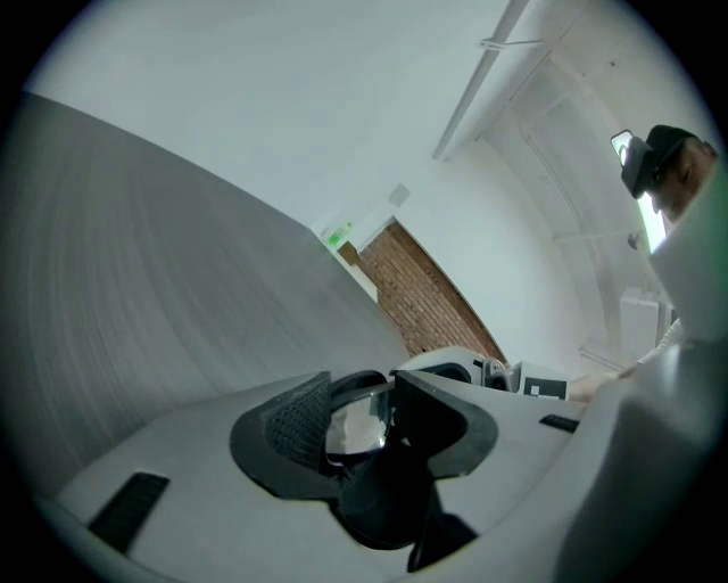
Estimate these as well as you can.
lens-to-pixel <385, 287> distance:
2.0 metres
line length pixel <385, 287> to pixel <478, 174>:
1.8 metres
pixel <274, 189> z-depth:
0.5 metres
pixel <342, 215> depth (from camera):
1.2 metres
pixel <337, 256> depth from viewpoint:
1.1 metres
